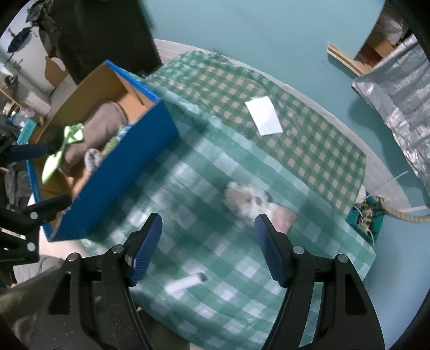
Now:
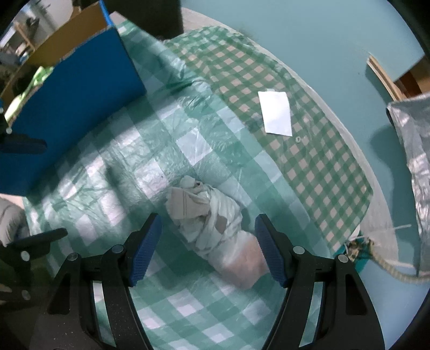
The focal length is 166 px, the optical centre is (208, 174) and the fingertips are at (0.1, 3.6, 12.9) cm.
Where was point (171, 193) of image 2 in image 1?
[227, 193]
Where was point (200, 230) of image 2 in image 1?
[249, 208]
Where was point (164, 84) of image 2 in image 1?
[190, 126]
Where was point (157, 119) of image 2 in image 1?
[196, 152]
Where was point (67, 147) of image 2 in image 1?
[127, 187]
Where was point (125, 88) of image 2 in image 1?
[167, 137]
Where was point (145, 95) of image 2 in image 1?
[180, 137]
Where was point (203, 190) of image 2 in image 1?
[243, 187]
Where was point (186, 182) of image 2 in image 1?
[232, 185]
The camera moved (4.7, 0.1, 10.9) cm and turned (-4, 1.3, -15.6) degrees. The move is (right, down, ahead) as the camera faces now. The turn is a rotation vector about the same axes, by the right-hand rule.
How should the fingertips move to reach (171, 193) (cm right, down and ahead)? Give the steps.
In image 1: (227, 193)
Lens distortion: small
Without the rotation = (227, 193) rotated by (4, -1.3, 15.6) degrees = (219, 185)
Parallax in x = 219 - 171 = 48 px
Pixels from centre = 219 - 208 = 11 px
Depth = (focal length * move right - pixels from centre * move ahead) / parallax = (166 * 4.7 - 11 * 10.9) / 48 = (780.2 - 119.9) / 48 = 660.3 / 48 = 13.8 cm
Right of the camera: about -3.2 cm
Down from the camera: about 1.7 cm
Offset = (right, down, depth) - fingertips = (-3.2, 1.7, 13.8) - (0.1, 3.6, 12.9) = (-3.3, -1.9, 0.9) cm
Would closing now pinch that exact spot? maybe
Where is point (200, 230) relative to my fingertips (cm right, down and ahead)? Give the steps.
In image 1: (249, 208)
Lens distortion: small
Without the rotation = (249, 208) rotated by (4, -1.3, 15.6) degrees = (236, 205)
Parallax in x = 236 - 200 = 36 px
Pixels from centre = 236 - 208 = 28 px
Depth = (focal length * move right - pixels from centre * move ahead) / parallax = (166 * 4.7 - 28 * 10.9) / 36 = (780.2 - 305.2) / 36 = 475 / 36 = 13.2 cm
Right of the camera: about -0.7 cm
Down from the camera: about 4.7 cm
Offset = (right, down, depth) - fingertips = (-0.7, 4.7, 13.2) - (0.1, 3.6, 12.9) = (-0.8, 1.1, 0.3) cm
Would closing now pinch that exact spot? maybe
